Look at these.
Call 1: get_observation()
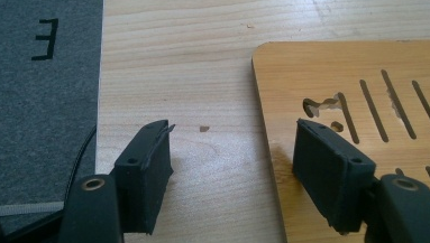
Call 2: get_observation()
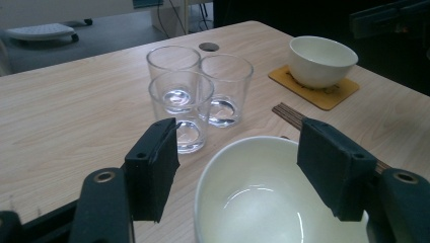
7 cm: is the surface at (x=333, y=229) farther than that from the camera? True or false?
true
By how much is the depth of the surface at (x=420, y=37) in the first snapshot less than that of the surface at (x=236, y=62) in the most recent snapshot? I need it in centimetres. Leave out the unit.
14.5
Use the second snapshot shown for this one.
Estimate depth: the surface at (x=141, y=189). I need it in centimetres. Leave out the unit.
6.9
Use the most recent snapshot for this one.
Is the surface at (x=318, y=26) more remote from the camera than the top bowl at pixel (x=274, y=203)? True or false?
true
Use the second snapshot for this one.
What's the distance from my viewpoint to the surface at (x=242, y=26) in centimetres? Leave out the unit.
64.2
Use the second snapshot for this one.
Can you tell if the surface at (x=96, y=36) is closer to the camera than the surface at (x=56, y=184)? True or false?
false
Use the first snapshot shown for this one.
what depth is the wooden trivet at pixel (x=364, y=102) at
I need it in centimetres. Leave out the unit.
12.3
